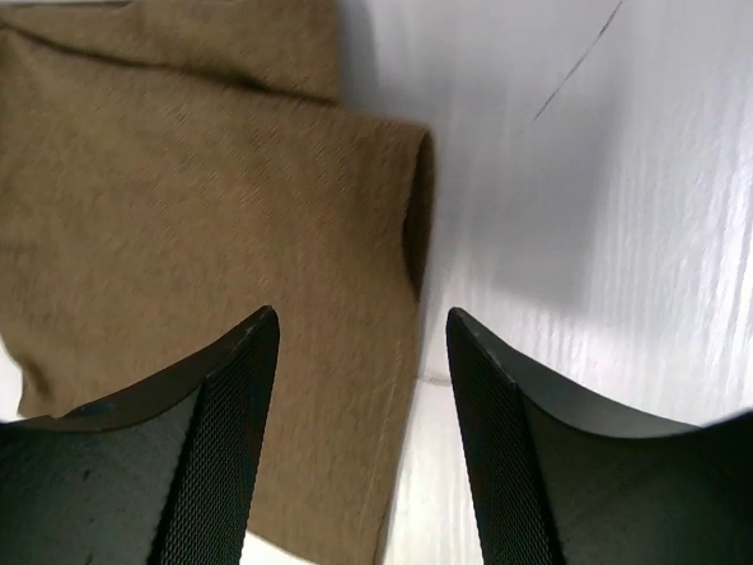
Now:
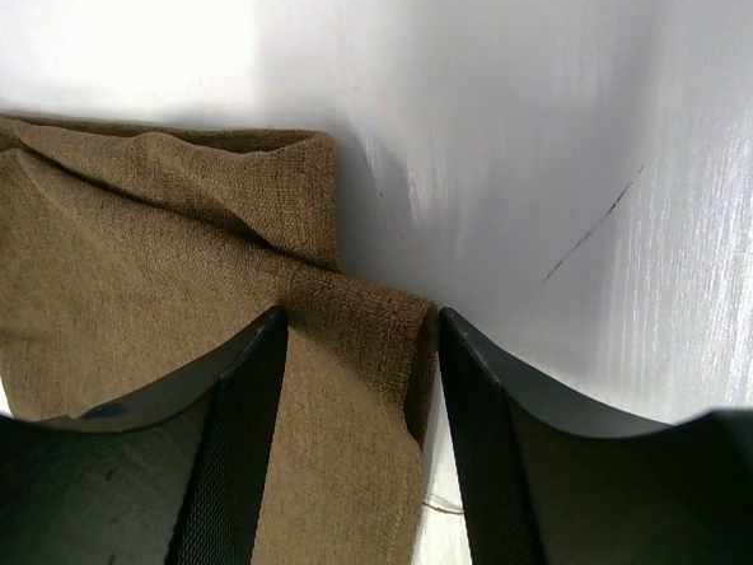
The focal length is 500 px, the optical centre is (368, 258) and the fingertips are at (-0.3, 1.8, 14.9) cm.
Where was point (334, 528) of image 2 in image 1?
[327, 416]
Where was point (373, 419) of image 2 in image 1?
[368, 284]
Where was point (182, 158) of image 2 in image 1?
[183, 6]
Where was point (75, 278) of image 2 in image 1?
[67, 176]
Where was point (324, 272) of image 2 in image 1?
[324, 106]
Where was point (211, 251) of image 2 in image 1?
[211, 98]
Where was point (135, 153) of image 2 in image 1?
[133, 16]
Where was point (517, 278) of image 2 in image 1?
[511, 114]
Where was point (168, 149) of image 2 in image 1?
[167, 6]
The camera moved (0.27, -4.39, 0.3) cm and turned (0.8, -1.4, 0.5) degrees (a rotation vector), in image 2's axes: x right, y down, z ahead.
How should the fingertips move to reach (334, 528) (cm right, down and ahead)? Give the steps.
Match in image 1: (327, 416)
Lens distortion: small
Without the rotation = (327, 416) rotated by (-0.8, 1.4, -0.5) degrees = (341, 424)
Shift in y = 424 - 528 = -104 px
Pixels from centre = 424 - 258 = 166 px
Depth = (focal length · move down - pixels from centre · move ahead) / shift = (500 · (-4.39) - 166 · 0.3) / (-104) = (-2195 - 49.8) / (-104) = -2244.8 / (-104) = 21.6 cm
Right of the camera = (x - centre x) · depth / focal length = (334 - 368) · 21.6 / 500 = -1.5 cm
Down from the camera = (y - centre y) · depth / focal length = (528 - 258) · 21.6 / 500 = 11.7 cm
Offset = (right, down, depth) - fingertips = (-1.5, 11.7, 21.6) - (-0.3, 1.8, 14.9) = (-1.2, 9.9, 6.7) cm
Would the fingertips close on that exact spot? no
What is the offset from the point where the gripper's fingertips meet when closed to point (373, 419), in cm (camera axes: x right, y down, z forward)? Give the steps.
Match in image 1: (368, 284)
Lens distortion: small
Without the rotation = (368, 284) rotated by (-0.8, 1.4, -0.5) degrees = (380, 291)
Shift in y = 291 - 419 = -128 px
Pixels from centre = 291 - 258 = 33 px
Depth = (focal length · move down - pixels from centre · move ahead) / shift = (500 · (-4.39) - 33 · 0.3) / (-128) = (-2195 - 9.9) / (-128) = -2204.9 / (-128) = 17.2 cm
Right of the camera = (x - centre x) · depth / focal length = (373 - 368) · 17.2 / 500 = 0.2 cm
Down from the camera = (y - centre y) · depth / focal length = (419 - 258) · 17.2 / 500 = 5.5 cm
Offset = (right, down, depth) - fingertips = (0.2, 5.5, 17.2) - (-0.3, 1.8, 14.9) = (0.5, 3.7, 2.3) cm
Would the fingertips close on that exact spot? no
